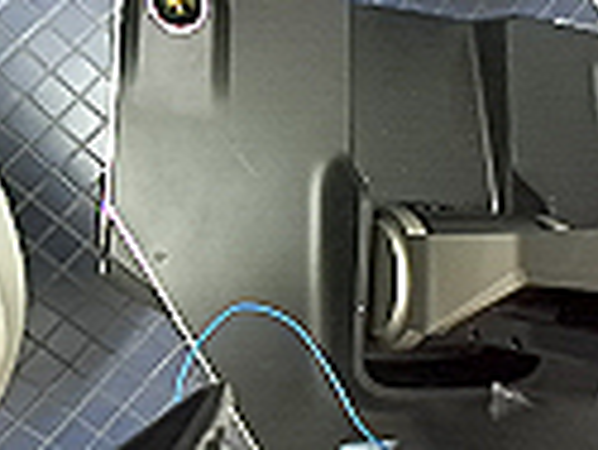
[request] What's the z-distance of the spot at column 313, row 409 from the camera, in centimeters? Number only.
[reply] 38.5
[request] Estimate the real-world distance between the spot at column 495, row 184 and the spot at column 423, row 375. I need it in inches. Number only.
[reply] 9.1
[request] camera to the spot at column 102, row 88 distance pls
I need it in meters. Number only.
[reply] 0.632
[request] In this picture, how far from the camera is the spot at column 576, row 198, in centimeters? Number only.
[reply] 49.7
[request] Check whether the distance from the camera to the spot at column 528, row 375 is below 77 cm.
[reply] yes
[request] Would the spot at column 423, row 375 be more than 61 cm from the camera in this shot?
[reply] no
